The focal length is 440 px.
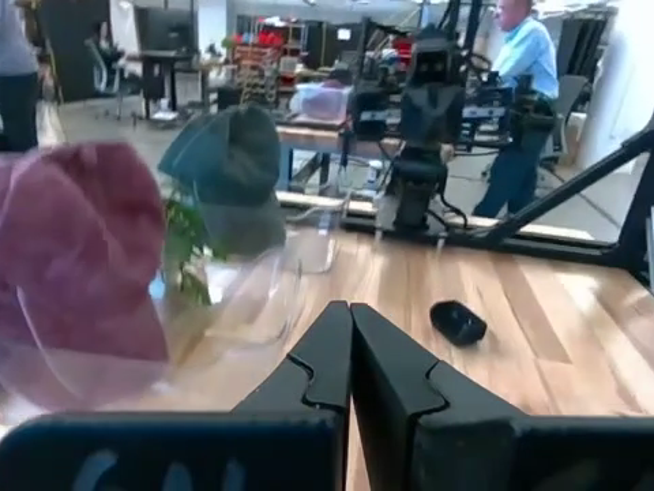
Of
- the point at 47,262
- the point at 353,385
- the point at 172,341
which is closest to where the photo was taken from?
the point at 353,385

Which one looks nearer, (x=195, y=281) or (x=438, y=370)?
(x=438, y=370)

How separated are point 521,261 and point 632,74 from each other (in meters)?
4.29

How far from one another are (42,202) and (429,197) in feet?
2.03

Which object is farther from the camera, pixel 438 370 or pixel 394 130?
pixel 394 130

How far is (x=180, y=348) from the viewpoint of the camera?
1.567 ft

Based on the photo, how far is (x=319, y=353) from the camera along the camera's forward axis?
7.6 centimetres

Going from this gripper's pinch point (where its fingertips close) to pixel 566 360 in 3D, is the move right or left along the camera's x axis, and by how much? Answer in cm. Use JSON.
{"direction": "right", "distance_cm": 27.2}

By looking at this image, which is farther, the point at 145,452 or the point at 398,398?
the point at 398,398

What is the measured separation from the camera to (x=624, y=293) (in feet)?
2.29

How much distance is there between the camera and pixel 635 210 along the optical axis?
0.74 metres

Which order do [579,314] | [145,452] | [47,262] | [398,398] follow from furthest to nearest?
[579,314] > [47,262] > [398,398] > [145,452]

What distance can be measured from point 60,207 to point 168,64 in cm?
490.2

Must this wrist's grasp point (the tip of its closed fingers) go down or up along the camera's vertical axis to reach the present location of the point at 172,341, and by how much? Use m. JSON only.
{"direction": "down", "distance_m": 0.087}

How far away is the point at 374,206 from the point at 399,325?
37.5 cm

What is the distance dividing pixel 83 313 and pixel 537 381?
0.45 m

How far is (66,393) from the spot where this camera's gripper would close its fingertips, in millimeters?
316

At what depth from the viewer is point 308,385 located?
65 mm

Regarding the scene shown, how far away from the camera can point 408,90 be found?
54.0 cm

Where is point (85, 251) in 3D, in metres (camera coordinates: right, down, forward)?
(-0.171, 0.004, 0.306)

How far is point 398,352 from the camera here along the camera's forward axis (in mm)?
78

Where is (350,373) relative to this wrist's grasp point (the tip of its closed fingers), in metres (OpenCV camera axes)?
(-0.003, 0.003, -0.031)

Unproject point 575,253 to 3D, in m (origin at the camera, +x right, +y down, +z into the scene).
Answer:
(0.445, 0.014, 0.797)

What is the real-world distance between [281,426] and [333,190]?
896mm

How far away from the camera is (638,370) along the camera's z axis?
1.683 feet

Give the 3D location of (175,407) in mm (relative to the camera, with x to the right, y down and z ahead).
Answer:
(-139, 148, 398)

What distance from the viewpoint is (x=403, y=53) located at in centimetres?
57.2
